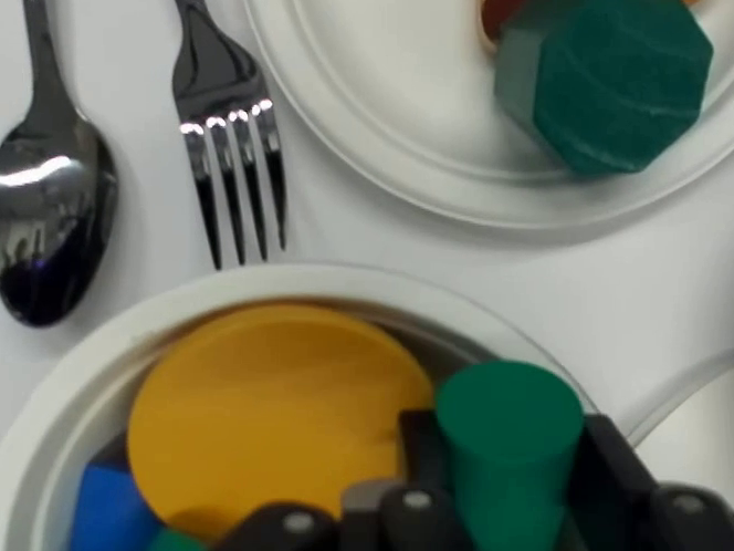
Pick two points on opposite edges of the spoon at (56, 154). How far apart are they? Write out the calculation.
Actual size ≈ 2.9 cm
Endpoints: (1, 144), (114, 165)
Size in the image = √((114 - 1)² + (165 - 144)²) = 115 px
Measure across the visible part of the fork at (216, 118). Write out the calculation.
Actual size ≈ 2.5 cm
Endpoints: (178, 126), (273, 107)
Size in the image = √((273 - 178)² + (126 - 107)²) = 97 px
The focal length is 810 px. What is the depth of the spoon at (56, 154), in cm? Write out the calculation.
Depth = focal length · actual size / size in the image = 810 · 2.9 / 115 = 20.4 cm
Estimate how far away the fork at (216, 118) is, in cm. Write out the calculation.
Depth = focal length · actual size / size in the image = 810 · 2.5 / 97 = 20.9 cm
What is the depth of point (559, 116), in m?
0.172
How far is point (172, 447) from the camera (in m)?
0.181
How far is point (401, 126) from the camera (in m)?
0.213
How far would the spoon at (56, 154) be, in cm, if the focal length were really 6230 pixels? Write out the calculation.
Depth = focal length · actual size / size in the image = 6230 · 2.9 / 115 = 157.1 cm
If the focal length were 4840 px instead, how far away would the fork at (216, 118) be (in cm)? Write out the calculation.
Depth = focal length · actual size / size in the image = 4840 · 2.5 / 97 = 124.7 cm
